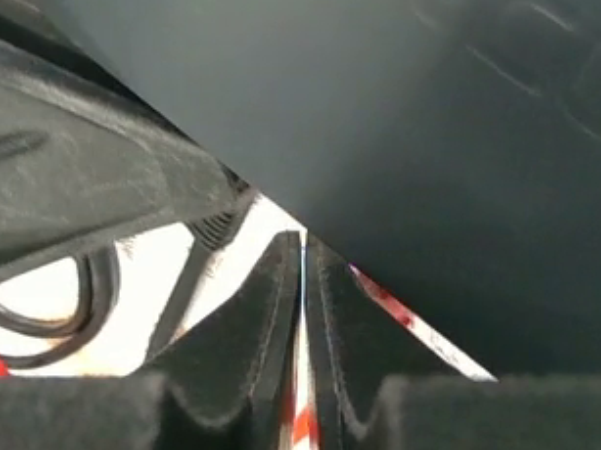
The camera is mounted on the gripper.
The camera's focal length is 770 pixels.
Query: camera to the spot at x=138, y=284 distance pls
Tell me briefly.
Result: 22.1 centimeters or so.
Query: How much further from the camera does the spot at x=4, y=83 appear to be than the spot at x=443, y=141? Tell me briefly.
Result: Looks like 2.8 centimeters.
Query: Measure the straight-line distance from the spot at x=596, y=79 to the spot at x=443, y=141. Tell me briefly.
Result: I'd say 2.3 centimeters.
Query: From the camera's point of view, which is nearer: the spot at x=257, y=241 or the spot at x=26, y=10? Tell me briefly.
Result: The spot at x=26, y=10 is closer to the camera.
